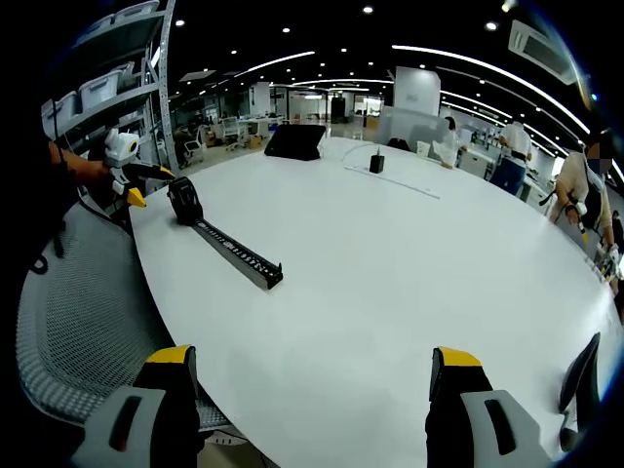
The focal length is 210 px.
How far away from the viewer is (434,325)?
190mm

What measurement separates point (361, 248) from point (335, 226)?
0.204ft

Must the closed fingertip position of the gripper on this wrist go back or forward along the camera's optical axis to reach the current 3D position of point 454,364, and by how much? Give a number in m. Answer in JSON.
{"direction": "back", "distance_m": 0.052}

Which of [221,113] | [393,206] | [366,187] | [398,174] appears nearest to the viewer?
[393,206]

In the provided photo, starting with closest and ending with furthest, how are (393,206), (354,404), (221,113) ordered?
(354,404), (393,206), (221,113)

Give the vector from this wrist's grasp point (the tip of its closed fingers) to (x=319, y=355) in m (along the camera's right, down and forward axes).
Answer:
(0.000, 0.037, 0.046)

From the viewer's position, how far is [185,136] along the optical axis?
3021mm

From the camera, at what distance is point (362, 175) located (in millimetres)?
529

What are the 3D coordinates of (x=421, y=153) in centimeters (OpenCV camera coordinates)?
(49.3, -43.2, 78.6)

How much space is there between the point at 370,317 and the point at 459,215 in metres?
0.358

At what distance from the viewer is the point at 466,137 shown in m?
2.903

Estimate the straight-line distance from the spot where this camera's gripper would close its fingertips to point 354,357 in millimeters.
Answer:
68

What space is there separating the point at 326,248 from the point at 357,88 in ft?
19.702

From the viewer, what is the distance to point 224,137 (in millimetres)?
3784

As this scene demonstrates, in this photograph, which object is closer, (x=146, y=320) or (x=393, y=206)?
(x=146, y=320)

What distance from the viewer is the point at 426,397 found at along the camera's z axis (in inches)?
5.10

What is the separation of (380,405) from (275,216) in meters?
0.317

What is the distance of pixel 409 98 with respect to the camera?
367.2 centimetres

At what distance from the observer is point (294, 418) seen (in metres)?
0.124

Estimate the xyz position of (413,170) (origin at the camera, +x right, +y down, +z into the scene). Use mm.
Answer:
(345, -268, 621)

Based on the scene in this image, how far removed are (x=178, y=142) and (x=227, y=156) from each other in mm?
1097

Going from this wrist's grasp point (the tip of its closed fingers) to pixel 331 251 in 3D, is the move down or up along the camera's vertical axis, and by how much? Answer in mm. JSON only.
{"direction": "up", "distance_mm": 57}

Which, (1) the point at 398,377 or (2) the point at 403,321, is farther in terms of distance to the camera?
(2) the point at 403,321

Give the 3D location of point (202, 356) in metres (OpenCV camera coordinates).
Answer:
(-0.109, 0.106, 0.160)

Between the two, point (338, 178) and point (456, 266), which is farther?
point (338, 178)

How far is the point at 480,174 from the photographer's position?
1.759 meters

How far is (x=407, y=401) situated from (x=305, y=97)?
20.446ft
